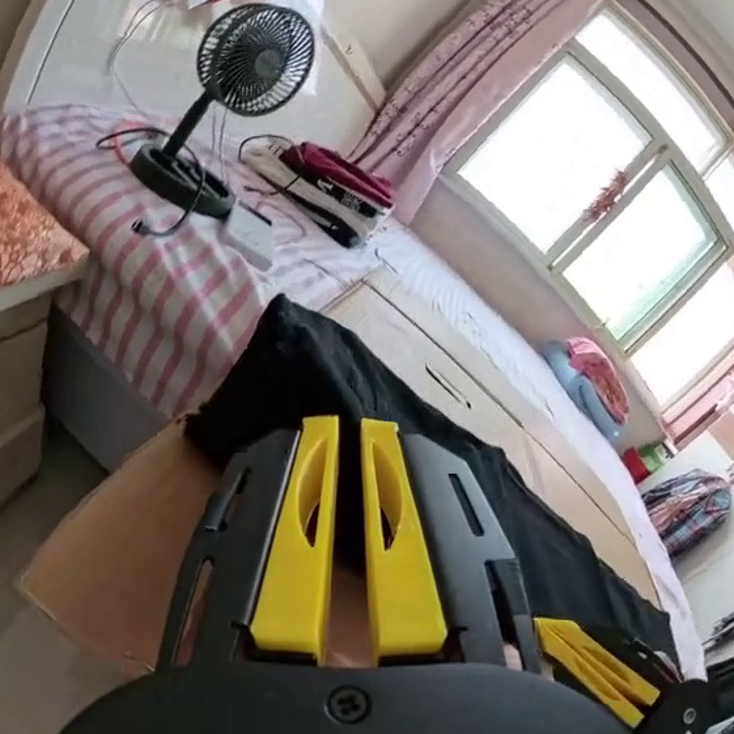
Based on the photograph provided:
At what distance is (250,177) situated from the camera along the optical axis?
1.267m

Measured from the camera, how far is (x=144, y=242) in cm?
59.0

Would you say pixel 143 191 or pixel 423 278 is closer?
pixel 143 191

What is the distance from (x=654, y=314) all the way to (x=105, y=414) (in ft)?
17.847

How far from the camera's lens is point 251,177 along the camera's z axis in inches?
50.42

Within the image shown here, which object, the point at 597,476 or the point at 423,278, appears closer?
the point at 597,476

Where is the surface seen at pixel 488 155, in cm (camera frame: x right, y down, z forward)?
(134.5, -234.0, 363.2)

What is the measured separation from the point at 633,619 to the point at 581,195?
4256mm

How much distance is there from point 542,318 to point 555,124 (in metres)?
2.186

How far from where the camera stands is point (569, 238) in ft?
12.548

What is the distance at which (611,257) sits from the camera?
12.636 ft

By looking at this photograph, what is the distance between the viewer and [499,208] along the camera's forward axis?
382.2 centimetres

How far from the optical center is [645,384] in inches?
166.75

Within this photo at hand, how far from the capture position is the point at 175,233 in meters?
0.657

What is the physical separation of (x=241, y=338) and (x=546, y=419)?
145.9 centimetres

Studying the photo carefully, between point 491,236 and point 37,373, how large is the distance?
3911 mm

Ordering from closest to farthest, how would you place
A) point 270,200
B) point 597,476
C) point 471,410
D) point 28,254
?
1. point 28,254
2. point 471,410
3. point 270,200
4. point 597,476

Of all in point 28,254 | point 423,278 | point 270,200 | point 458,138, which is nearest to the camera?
point 28,254

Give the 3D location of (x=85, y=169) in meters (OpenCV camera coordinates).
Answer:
(-0.566, -0.440, 0.574)

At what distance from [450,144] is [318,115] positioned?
1408mm

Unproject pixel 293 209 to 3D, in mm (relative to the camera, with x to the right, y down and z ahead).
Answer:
(-269, -609, 1343)

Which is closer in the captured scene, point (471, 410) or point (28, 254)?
point (28, 254)

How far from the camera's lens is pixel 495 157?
3.629m
